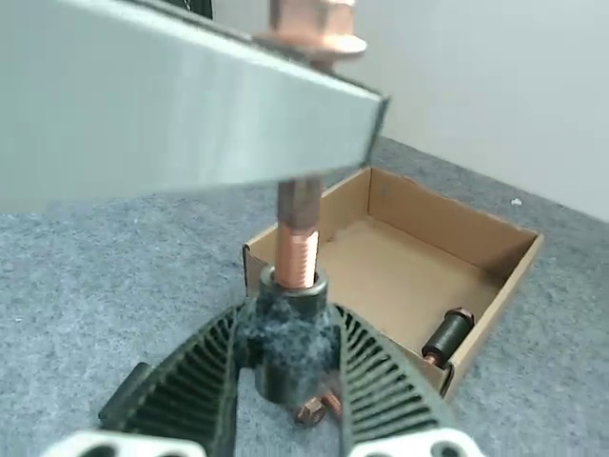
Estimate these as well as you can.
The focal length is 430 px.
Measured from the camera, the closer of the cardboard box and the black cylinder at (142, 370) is the black cylinder.
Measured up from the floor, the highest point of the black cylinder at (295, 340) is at 6.2 inches.
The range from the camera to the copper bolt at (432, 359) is 10.5 inches.
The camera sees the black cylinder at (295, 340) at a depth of 4.1 inches.
